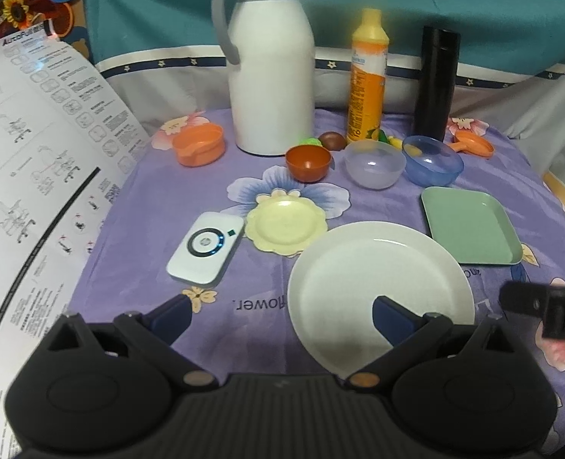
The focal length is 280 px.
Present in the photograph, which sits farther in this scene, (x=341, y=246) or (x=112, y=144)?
(x=112, y=144)

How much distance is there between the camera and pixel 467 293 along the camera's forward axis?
0.781ft

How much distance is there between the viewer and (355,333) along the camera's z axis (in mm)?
240

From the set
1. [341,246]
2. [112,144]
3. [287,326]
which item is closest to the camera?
[287,326]

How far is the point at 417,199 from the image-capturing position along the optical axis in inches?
14.48

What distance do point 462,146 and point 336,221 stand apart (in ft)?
1.080

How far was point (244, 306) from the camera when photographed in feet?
0.880

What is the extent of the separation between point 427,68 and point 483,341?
45.6cm

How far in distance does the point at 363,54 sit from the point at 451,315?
357 mm

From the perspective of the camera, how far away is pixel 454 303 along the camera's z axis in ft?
0.808

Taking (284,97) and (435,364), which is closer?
(435,364)

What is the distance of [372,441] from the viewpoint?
0.040m

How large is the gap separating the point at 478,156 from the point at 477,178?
7.5 centimetres

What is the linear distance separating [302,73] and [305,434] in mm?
435

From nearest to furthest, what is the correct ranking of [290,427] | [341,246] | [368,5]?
1. [290,427]
2. [341,246]
3. [368,5]

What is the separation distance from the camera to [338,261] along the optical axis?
0.971 feet

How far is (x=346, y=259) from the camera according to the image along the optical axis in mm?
297

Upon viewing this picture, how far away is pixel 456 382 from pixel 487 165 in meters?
0.528

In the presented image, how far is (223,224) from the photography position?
0.328 m

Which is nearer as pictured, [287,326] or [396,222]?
[287,326]

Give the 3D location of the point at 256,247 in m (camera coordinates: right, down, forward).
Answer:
(-0.029, 0.020, 0.317)

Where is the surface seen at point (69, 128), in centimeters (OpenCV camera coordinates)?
(-38.8, -18.4, 38.3)

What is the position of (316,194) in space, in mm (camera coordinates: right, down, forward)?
(46, -48, 383)
